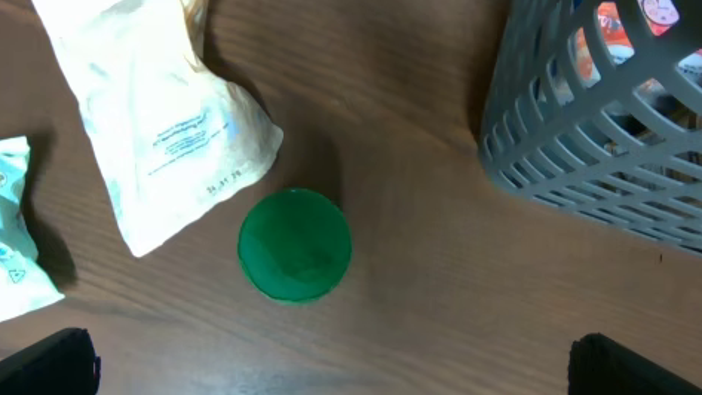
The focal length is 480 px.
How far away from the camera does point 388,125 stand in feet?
1.253

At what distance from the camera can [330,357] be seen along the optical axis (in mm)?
343

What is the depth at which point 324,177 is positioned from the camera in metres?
0.368

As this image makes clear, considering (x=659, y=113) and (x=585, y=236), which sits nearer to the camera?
(x=659, y=113)

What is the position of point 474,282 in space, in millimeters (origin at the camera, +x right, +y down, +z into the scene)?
(92, 64, 366)

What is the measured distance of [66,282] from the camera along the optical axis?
33.1 centimetres

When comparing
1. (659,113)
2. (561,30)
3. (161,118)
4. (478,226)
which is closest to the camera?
(659,113)

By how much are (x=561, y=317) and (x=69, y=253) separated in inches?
14.33

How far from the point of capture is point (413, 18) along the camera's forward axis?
40.3cm

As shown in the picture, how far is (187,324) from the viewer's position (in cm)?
33.6

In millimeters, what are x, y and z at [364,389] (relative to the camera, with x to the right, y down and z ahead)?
(9, 135, 342)

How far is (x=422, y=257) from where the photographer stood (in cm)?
36.5

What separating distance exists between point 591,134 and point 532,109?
0.128 feet

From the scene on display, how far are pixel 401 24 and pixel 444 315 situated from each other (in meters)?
0.236

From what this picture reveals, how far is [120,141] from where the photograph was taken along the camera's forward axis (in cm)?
34.4

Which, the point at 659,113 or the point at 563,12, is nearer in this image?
the point at 659,113

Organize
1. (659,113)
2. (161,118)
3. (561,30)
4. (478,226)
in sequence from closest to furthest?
(659,113) → (561,30) → (161,118) → (478,226)

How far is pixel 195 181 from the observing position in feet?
1.071

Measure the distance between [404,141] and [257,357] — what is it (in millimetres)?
194

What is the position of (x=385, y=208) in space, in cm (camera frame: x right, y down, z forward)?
(2.5, 0.8, 36.9)

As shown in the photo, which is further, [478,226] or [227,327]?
[478,226]

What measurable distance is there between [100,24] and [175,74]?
89mm
